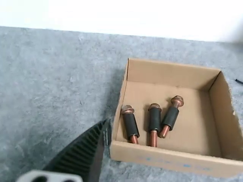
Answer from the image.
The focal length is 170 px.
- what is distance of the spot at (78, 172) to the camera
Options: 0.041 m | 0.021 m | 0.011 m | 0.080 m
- 0.080 m
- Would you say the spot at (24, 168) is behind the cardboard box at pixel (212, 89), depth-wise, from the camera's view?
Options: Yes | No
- No
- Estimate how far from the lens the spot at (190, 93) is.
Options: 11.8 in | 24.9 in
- 11.8 in
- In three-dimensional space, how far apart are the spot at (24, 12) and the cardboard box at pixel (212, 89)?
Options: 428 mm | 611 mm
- 428 mm
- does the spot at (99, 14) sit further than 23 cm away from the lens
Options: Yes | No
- Yes
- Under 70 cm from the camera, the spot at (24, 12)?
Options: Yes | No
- Yes
